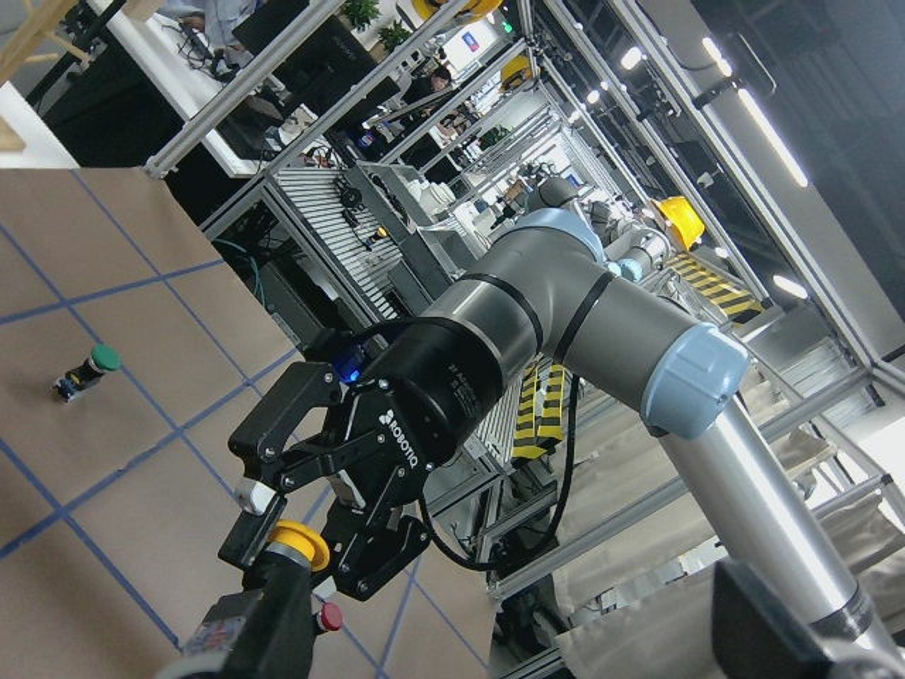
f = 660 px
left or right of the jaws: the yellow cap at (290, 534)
For the yellow cap at (290, 534), it's left.
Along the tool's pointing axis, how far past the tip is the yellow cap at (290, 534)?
187 mm.
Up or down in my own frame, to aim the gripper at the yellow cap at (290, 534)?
You'd move down.
